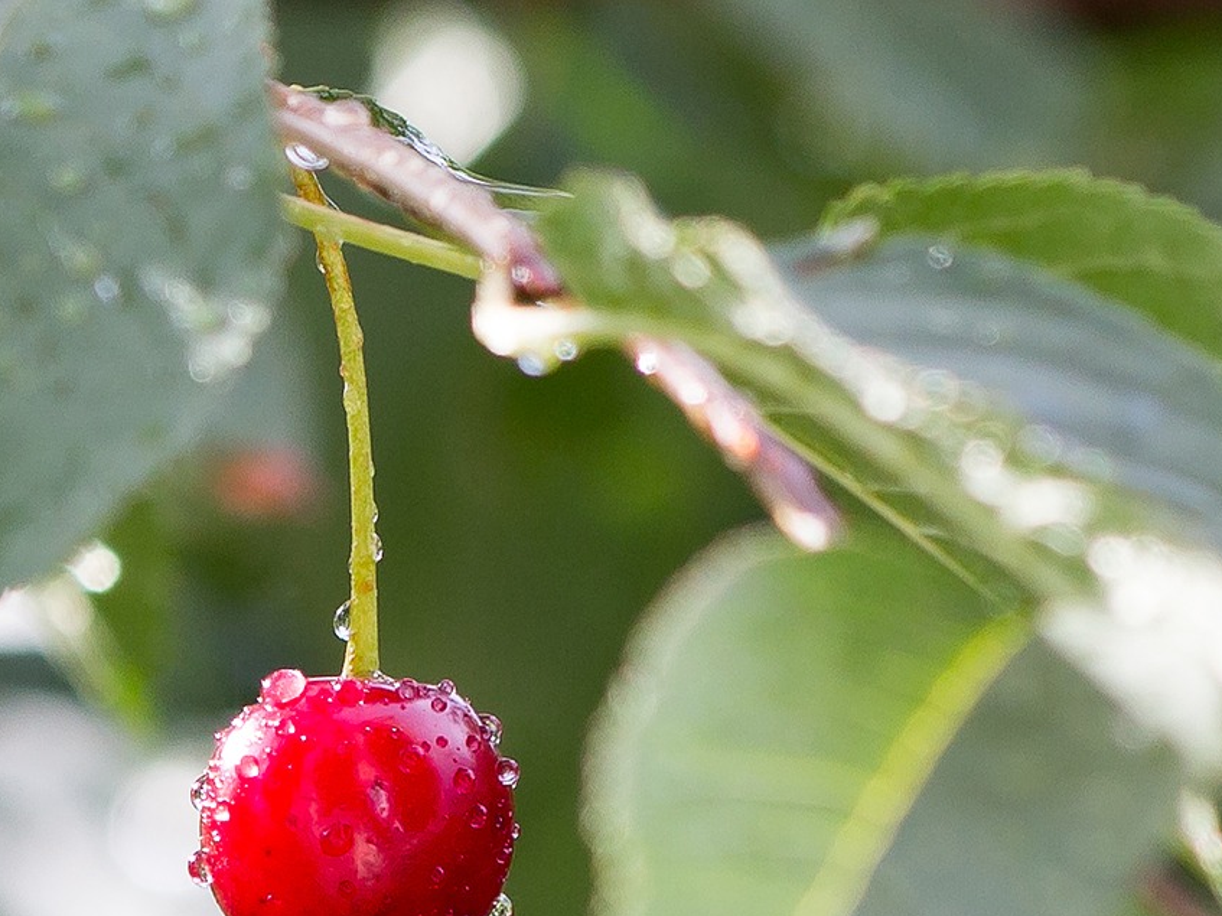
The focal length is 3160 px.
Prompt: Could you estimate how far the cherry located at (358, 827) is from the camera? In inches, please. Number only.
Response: 8.1

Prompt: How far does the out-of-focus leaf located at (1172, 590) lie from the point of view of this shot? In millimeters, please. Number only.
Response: 152

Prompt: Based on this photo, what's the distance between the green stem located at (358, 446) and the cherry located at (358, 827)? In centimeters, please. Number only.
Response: 2.9

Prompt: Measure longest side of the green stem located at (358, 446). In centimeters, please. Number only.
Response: 3.0

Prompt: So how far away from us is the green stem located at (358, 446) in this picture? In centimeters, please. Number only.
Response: 18.8

